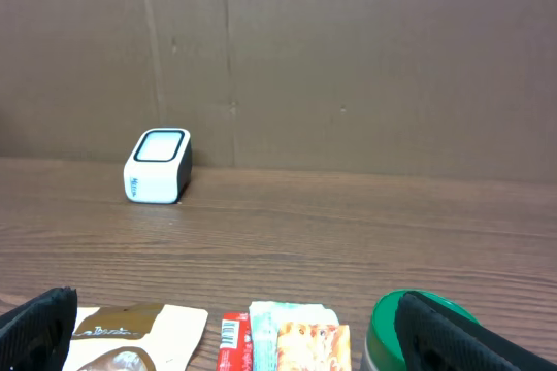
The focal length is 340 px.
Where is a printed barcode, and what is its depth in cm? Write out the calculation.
Pixel: (230, 325)
Edge pixels: (228, 347), (230, 320)
Apparent size = √((230 - 228)² + (347 - 320)²) = 27 px
True size ≈ 2.5 cm
Depth = focal length · true size / apparent size = 340 · 2.5 / 27 = 31.5 cm
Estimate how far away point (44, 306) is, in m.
0.081
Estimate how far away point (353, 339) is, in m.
0.292
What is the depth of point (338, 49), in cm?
52.5
